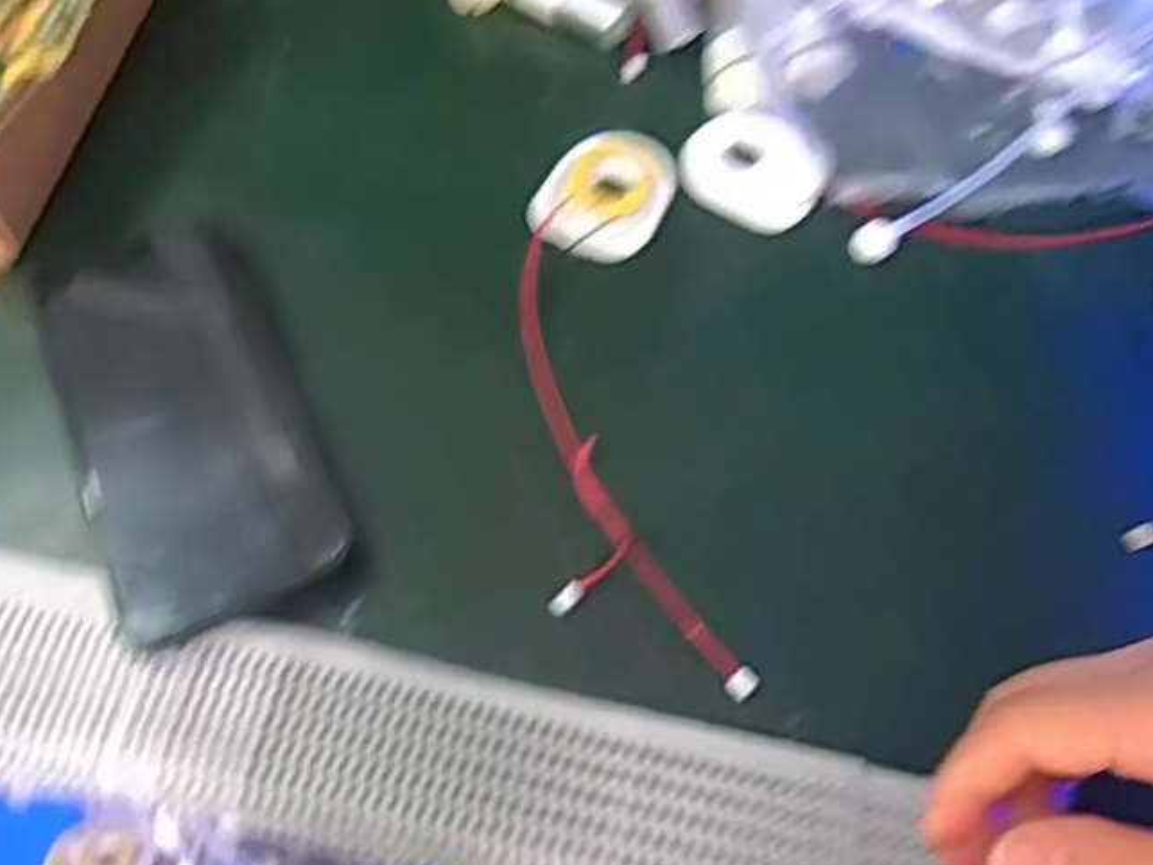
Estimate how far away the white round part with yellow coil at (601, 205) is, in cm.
44.4
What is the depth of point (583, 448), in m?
0.387
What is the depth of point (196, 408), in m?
0.382
